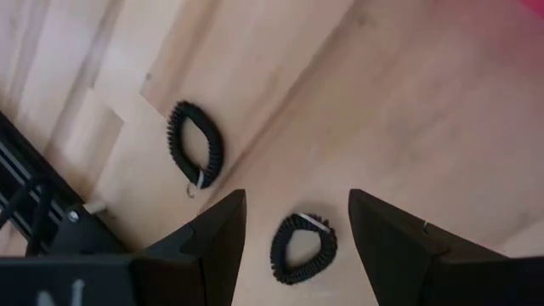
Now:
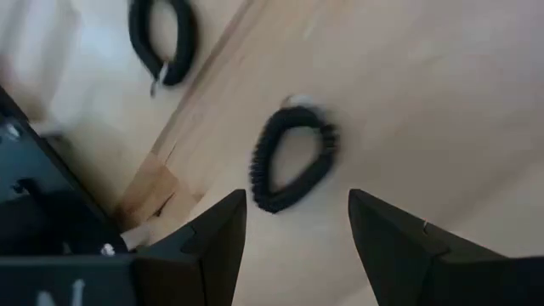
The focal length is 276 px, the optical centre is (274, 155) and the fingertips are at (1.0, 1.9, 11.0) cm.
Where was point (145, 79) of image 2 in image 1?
[182, 178]
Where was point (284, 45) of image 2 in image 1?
[292, 164]
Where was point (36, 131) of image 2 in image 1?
[88, 210]
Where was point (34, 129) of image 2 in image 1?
[87, 209]
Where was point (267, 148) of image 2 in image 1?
[283, 241]
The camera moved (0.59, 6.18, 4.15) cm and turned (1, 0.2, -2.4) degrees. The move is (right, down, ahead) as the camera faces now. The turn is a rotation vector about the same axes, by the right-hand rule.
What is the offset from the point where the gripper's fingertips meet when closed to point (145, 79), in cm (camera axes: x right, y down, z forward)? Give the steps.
Match in image 1: (182, 178)
Lens distortion: small
With the camera's turn undone = (182, 178) rotated by (-1, -0.2, 2.4) degrees = (180, 179)
Disparity in y = 179 - 79 = 100 px
Pixels from centre = 179 - 155 = 24 px
Depth = (focal length · move down - pixels from centre · move ahead) / disparity = (276 · 6.18 - 24 · 4.15) / 100 = (1705.68 - 99.6) / 100 = 1606.08 / 100 = 16.1 cm
Right of the camera = (x - centre x) · depth / focal length = (145 - 274) · 16.1 / 276 = -7.5 cm
Down from the camera = (y - centre y) · depth / focal length = (79 - 155) · 16.1 / 276 = -4.4 cm
From the fingertips = (right, down, depth) - fingertips = (-7.5, -4.4, 16.1) - (1.0, 1.9, 11.0) = (-8.5, -6.3, 5.1) cm
Would the fingertips close on that exact spot? no
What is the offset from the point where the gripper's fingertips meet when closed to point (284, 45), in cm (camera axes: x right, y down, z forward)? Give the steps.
Match in image 1: (292, 164)
Lens distortion: small
With the camera's turn undone = (292, 164) rotated by (-1, -0.2, 2.4) degrees = (291, 170)
Disparity in y = 170 - 45 = 125 px
Pixels from centre = 170 - 155 = 15 px
Depth = (focal length · move down - pixels from centre · move ahead) / disparity = (276 · 6.18 - 15 · 4.15) / 125 = (1705.68 - 62.25) / 125 = 1643.43 / 125 = 13.1 cm
Right of the camera = (x - centre x) · depth / focal length = (284 - 274) · 13.1 / 276 = 0.5 cm
Down from the camera = (y - centre y) · depth / focal length = (45 - 155) · 13.1 / 276 = -5.2 cm
From the fingertips = (right, down, depth) - fingertips = (0.5, -5.2, 13.1) - (1.0, 1.9, 11.0) = (-0.5, -7.1, 2.1) cm
Would the fingertips close on that exact spot? no
